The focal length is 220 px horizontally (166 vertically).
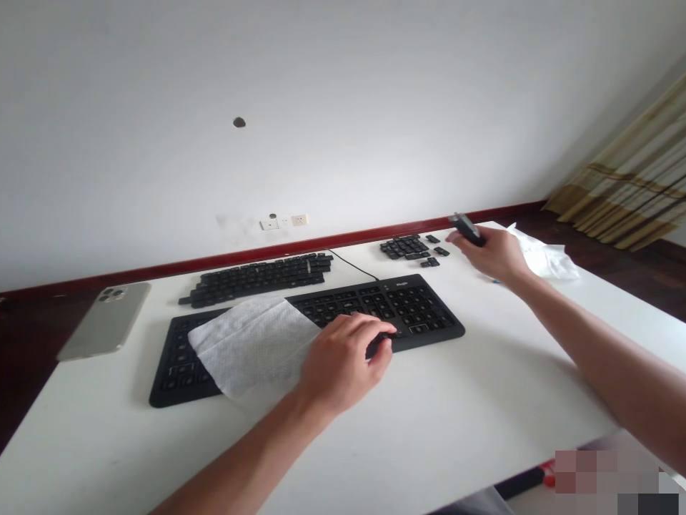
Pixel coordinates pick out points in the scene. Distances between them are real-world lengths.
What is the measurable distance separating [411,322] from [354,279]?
136 millimetres

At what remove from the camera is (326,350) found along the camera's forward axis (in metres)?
0.254

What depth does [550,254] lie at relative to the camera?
0.487 meters

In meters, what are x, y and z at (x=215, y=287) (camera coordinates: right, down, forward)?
(-0.237, 0.073, 0.401)

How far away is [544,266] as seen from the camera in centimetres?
45.9

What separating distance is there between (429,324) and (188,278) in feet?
1.471

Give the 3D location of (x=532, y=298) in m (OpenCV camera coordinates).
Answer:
(0.250, 0.072, 0.305)

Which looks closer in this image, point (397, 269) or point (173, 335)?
point (173, 335)

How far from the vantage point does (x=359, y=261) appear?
0.465 m

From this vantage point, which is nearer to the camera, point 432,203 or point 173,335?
point 173,335

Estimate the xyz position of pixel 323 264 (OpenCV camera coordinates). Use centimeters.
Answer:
(-4.0, 1.8, 45.4)

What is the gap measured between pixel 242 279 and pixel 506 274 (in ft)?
1.418

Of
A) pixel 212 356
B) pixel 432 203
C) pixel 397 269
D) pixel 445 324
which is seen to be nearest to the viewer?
pixel 212 356

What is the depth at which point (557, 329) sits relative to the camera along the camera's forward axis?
0.291 meters

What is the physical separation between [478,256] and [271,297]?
337mm

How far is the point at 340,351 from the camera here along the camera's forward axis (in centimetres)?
24.6

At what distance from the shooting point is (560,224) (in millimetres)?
1859

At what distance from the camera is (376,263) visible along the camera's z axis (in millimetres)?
460

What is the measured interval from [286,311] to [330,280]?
0.112 meters

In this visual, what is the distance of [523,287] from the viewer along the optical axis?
12.12 inches

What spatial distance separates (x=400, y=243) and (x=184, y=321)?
45.0 cm

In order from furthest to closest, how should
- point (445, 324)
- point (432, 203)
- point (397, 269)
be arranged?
point (432, 203)
point (397, 269)
point (445, 324)
